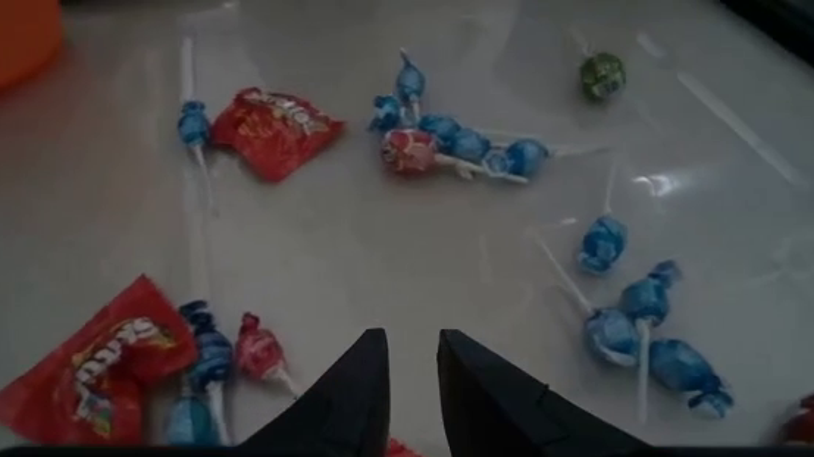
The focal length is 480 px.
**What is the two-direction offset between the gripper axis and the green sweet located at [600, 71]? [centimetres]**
You'd move 14.4 centimetres to the right and 6.7 centimetres up.

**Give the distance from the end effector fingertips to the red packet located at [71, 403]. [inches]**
My estimate: 6.3 inches.

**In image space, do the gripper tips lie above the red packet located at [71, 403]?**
Yes.

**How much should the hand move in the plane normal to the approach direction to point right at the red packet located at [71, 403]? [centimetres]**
Aligning the claw with the red packet located at [71, 403] in the tool frame takes 13.2 centimetres to the left and 6.3 centimetres down.

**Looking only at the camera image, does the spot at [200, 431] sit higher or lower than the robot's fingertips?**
In the camera image, the spot at [200, 431] appears lower than the robot's fingertips.

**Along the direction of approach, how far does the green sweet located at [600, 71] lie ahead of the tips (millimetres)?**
Around 251 millimetres to go.

